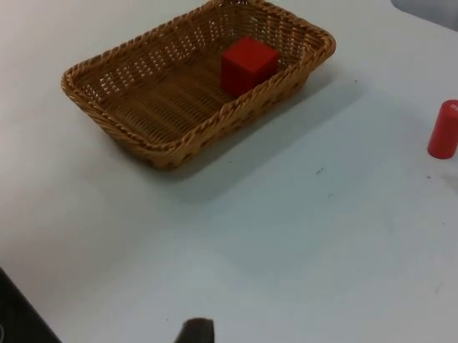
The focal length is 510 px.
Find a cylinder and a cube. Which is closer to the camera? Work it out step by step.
Cylinder: pixel (449, 129), depth ≈ 53.1 cm
Cube: pixel (248, 63), depth ≈ 58.5 cm
Compare the depths: 53.1 < 58.5
Closer: cylinder
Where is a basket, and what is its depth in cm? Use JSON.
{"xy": [152, 151], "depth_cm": 50.6}
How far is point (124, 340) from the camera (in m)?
0.434
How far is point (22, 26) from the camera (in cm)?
79.6
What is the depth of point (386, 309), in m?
0.442
